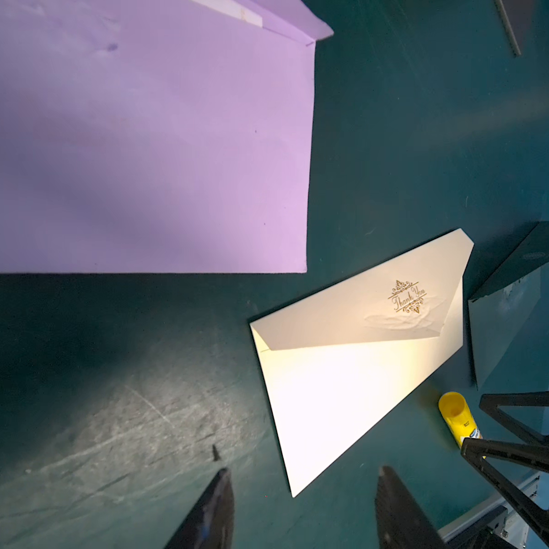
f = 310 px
[INFO] remaining stroke from the gripper tips to the purple envelope (millimetres): 53
[INFO] the yellow glue stick distance (gripper tips) (millimetres): 239
[INFO] alignment offset from the tool axis to the purple envelope (millimetres): 73 to the left; 85 up
